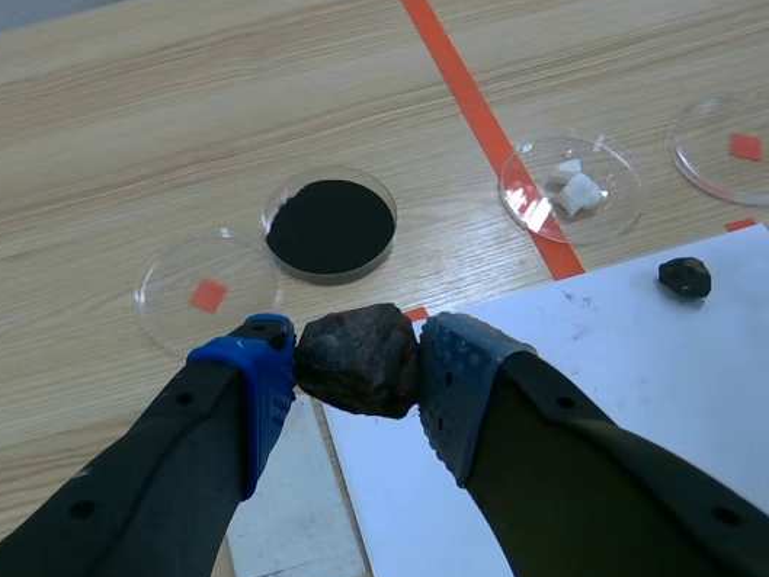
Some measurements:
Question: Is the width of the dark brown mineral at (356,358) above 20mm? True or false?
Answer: true

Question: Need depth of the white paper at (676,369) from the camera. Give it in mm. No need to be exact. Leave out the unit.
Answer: 320

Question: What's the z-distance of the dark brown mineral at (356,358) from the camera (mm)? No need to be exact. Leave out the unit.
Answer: 139

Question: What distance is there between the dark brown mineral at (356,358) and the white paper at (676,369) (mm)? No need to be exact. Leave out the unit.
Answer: 267

